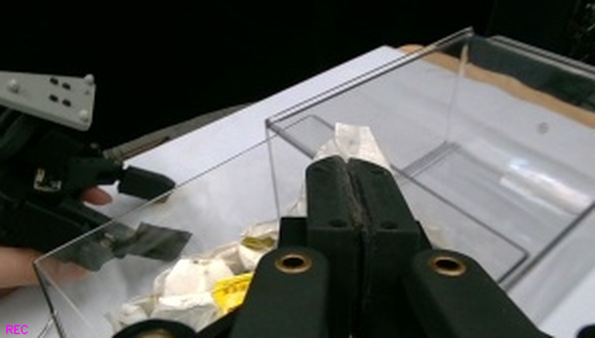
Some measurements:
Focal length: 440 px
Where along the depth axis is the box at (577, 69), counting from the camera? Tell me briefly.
27.5 centimetres.
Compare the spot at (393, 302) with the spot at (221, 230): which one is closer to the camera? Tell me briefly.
Going with the spot at (393, 302).
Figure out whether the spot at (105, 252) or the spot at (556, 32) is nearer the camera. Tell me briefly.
The spot at (105, 252) is nearer the lens.
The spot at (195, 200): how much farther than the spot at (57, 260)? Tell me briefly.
4.0 centimetres farther.
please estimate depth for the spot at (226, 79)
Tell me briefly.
About 106.2 centimetres from the camera.
